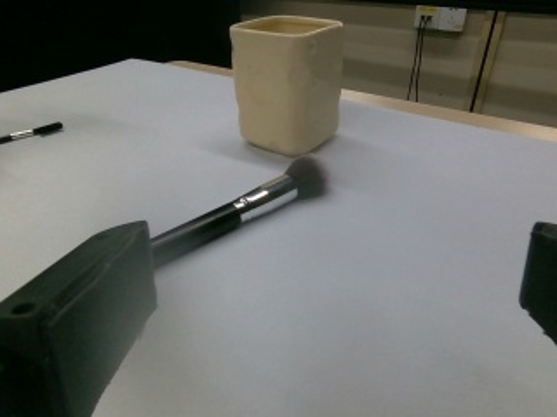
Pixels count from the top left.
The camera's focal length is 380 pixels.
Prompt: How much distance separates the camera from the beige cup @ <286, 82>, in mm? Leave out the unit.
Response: 308

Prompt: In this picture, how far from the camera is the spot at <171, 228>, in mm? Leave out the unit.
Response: 274

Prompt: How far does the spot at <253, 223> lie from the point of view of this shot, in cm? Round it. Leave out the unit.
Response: 27

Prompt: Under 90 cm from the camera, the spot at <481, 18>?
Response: No

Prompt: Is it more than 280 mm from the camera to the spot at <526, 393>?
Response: No

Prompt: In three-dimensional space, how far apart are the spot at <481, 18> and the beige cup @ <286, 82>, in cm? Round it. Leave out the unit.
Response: 127

